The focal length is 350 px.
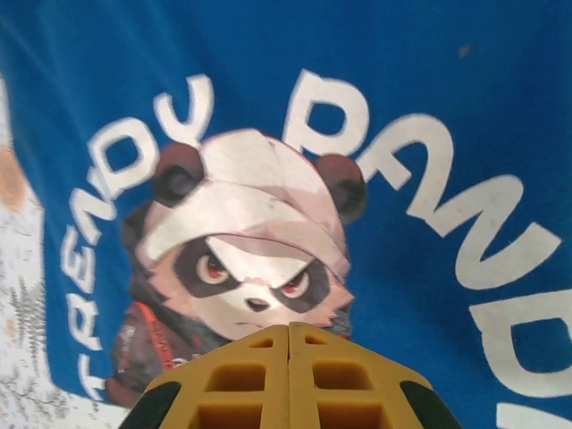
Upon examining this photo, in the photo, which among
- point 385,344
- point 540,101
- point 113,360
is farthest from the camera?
point 113,360

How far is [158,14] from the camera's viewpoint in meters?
0.133

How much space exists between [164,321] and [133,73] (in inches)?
3.96

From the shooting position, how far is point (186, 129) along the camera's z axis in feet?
0.428

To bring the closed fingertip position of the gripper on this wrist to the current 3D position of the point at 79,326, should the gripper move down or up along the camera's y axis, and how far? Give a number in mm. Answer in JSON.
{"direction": "down", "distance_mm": 25}

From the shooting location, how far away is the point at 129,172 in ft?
0.468

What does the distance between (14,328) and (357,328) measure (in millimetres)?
287

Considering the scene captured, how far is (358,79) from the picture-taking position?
10.6 cm

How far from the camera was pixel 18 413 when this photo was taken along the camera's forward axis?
0.289 meters

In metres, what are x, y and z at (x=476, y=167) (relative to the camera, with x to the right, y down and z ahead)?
(0.051, -0.012, 0.095)

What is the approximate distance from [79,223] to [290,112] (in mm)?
117

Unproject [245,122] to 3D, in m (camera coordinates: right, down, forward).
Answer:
(-0.015, -0.032, 0.124)

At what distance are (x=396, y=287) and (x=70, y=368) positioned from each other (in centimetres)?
19.4

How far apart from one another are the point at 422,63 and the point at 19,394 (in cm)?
36.8

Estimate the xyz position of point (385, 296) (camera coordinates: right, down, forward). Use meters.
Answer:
(0.031, 0.026, 0.112)

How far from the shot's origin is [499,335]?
95 mm

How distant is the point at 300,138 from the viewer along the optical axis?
11.8cm

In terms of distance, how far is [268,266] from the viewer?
5.06 inches

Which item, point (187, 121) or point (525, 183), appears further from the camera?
point (187, 121)

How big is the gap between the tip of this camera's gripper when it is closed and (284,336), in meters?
0.012

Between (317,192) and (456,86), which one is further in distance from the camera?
(317,192)

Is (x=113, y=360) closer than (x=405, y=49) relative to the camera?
No

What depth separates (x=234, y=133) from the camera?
0.411ft

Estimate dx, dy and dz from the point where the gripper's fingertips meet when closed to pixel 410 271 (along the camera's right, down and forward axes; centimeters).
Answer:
(3.7, -1.7, 1.3)

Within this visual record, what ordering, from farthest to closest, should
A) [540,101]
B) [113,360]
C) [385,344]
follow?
[113,360], [385,344], [540,101]

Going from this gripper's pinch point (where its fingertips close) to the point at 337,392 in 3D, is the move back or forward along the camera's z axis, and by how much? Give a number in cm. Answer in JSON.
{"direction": "back", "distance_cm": 3.3}

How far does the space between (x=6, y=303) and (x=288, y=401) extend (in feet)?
1.020
